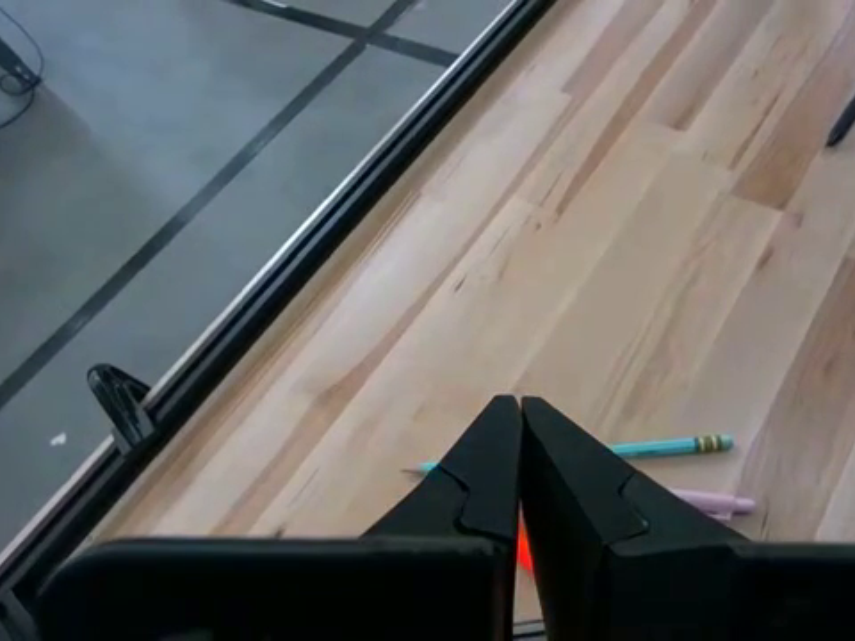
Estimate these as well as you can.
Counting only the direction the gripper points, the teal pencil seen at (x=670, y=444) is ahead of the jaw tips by 18.9 cm.
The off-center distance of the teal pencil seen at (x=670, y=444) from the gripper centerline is 10.1 cm right.
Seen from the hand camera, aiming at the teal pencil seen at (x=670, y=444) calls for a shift down.
